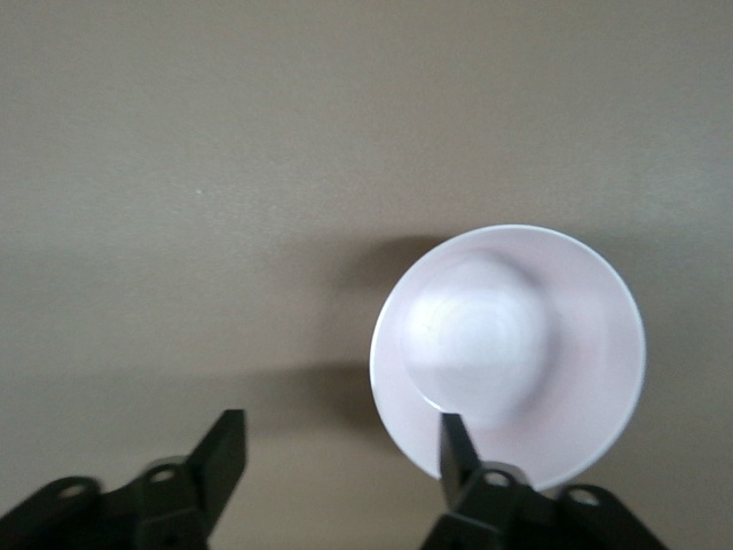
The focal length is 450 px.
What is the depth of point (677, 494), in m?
0.25
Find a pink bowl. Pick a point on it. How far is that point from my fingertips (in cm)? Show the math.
Where the fingertips would meet: pixel (342, 447), depth ≈ 16.4 cm
Pink bowl: pixel (507, 344), depth ≈ 23.7 cm
Ahead = object depth - fingertip depth = 23.7 - 16.4 = 7.3 cm
Right of the fingertips ≈ 8.4 cm
Down from the fingertips ≈ -2.8 cm
Total distance = √(ahead² + right² + down²) = √(7.3² + 8.4² + (-2.8)²) = 11.5 cm
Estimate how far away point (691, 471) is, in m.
0.25
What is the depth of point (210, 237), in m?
0.23
